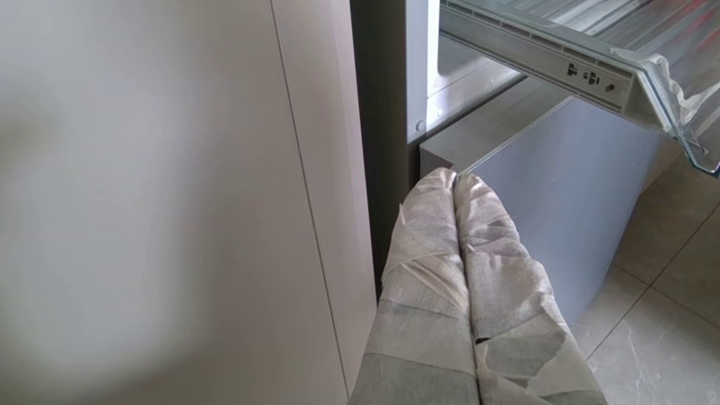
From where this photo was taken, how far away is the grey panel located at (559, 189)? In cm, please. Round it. ~67cm
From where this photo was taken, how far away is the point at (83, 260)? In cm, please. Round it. ~36cm
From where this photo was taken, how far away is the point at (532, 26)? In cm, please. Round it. ~43cm
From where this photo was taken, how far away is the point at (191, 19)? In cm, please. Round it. ~33cm
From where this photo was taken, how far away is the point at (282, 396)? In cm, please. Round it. ~63cm
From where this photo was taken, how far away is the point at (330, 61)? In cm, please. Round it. ~42cm
